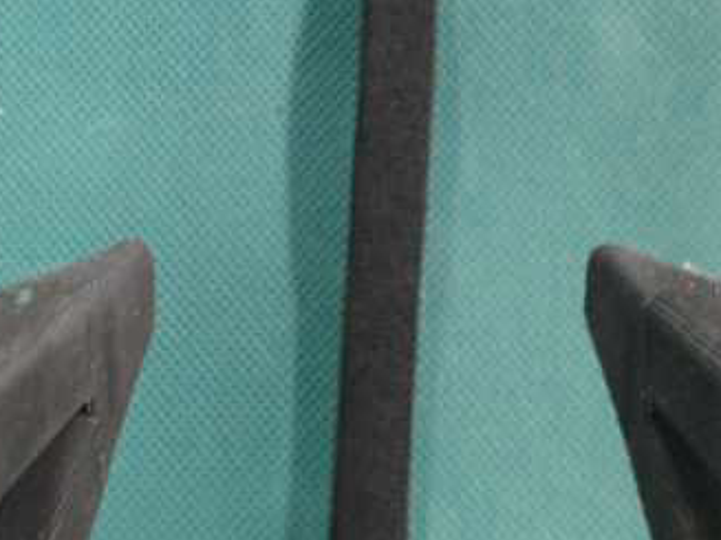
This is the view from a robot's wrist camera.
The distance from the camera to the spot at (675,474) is 5.2 inches.
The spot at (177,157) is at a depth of 8.5 inches.
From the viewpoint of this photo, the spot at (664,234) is 8.6 inches away.
